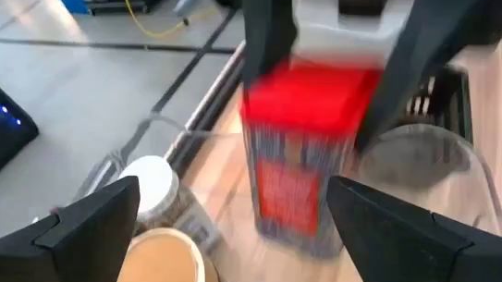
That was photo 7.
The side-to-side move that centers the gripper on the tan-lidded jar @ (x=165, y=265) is 3.5 cm left.
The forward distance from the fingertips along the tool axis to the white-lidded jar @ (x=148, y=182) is 9.0 cm.
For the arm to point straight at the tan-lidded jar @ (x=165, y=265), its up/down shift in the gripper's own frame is 7.1 cm down.
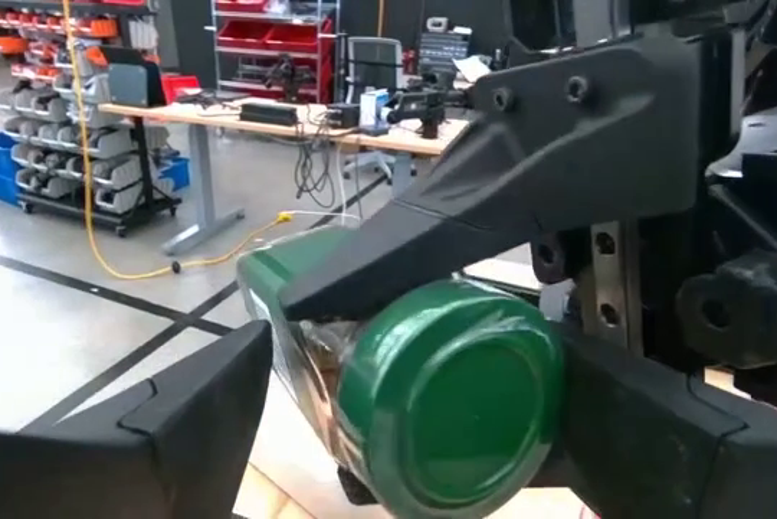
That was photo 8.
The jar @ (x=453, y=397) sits 3.3 cm from the gripper's fingertips.
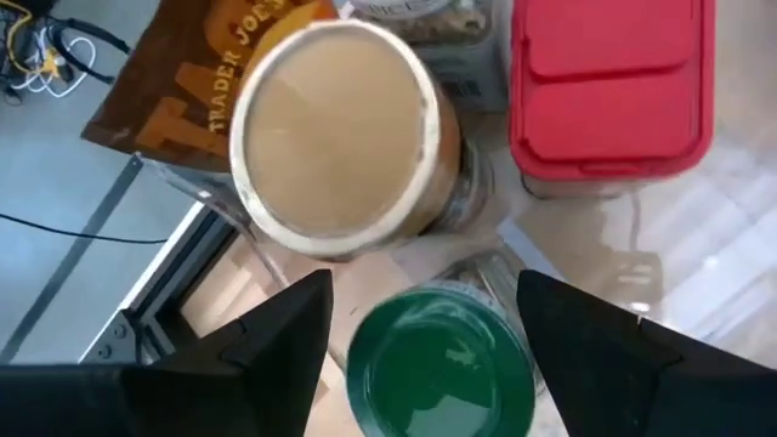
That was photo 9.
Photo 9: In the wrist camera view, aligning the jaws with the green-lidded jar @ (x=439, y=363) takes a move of 0.1 cm right and 0.4 cm down.
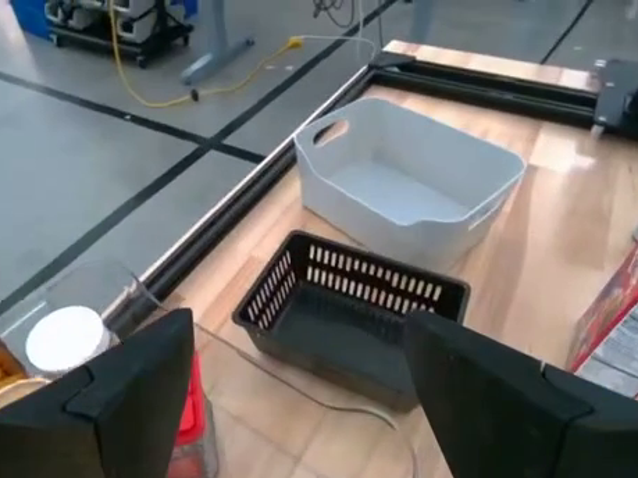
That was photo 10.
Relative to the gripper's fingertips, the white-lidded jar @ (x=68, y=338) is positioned 12.3 cm left, 8.1 cm down and 13.3 cm forward.
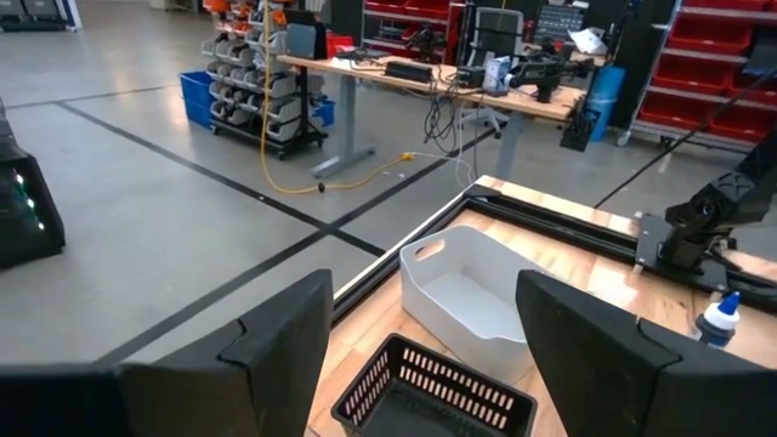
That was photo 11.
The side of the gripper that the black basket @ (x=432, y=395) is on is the right.
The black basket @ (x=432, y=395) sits 40.7 cm from the camera.
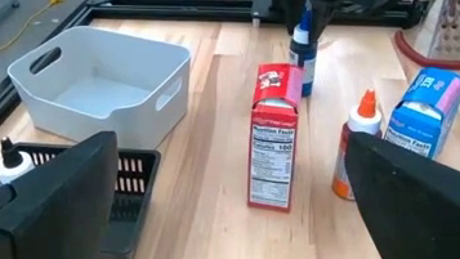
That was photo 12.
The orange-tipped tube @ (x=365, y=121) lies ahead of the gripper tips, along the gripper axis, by 23.2 cm.
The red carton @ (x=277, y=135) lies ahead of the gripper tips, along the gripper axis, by 21.4 cm.
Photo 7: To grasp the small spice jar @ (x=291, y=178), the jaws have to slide right.
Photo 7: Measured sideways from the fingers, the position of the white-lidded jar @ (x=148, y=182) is 5.3 cm left.
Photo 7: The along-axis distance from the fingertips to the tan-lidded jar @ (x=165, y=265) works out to 3.9 cm.
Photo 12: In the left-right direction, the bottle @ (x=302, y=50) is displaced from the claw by 12.0 cm right.
